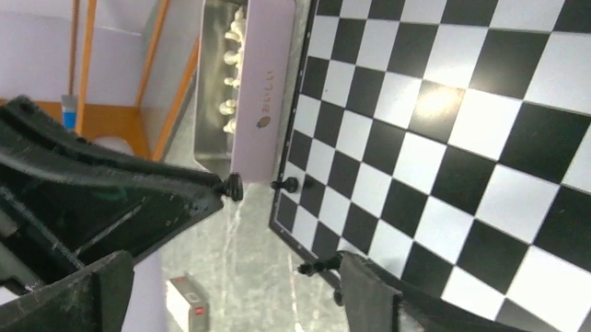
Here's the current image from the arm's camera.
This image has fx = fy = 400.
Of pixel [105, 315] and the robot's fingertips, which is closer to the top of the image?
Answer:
the robot's fingertips
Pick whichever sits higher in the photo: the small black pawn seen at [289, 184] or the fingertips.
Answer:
the small black pawn seen at [289, 184]
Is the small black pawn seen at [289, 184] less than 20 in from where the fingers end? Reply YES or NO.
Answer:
YES
